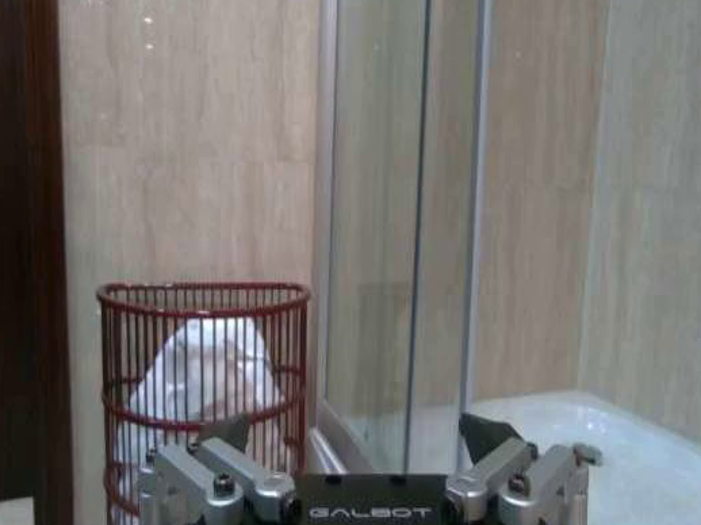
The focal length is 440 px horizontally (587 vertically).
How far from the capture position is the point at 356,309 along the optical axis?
847mm

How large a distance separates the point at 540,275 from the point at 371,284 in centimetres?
69.2

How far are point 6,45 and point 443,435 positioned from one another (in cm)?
97.5

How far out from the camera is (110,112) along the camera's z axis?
820 mm

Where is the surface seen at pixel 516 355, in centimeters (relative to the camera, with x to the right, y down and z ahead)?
(47.0, 19.8, 124.9)

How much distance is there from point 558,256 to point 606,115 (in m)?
0.33

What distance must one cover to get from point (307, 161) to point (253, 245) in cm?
18.5

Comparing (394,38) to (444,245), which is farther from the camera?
(394,38)

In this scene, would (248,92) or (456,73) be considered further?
(248,92)

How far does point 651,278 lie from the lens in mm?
1157

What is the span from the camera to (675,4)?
1141mm

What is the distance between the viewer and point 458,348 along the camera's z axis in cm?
60.9

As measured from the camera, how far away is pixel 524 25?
46.90 inches

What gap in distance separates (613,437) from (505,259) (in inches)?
17.48

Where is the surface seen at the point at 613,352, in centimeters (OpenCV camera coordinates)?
(73.4, 18.9, 123.3)

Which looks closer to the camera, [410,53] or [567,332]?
[410,53]

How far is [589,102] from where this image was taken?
1292 millimetres

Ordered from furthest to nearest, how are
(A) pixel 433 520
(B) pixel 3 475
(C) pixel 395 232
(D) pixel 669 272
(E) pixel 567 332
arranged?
(E) pixel 567 332 → (D) pixel 669 272 → (B) pixel 3 475 → (C) pixel 395 232 → (A) pixel 433 520

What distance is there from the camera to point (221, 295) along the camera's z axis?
898 mm

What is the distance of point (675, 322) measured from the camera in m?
1.10

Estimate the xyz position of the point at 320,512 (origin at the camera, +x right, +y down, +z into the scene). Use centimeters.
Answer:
(-0.9, 5.6, 12.8)

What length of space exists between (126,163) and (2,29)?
311mm

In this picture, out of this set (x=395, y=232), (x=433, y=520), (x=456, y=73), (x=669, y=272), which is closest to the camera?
(x=433, y=520)
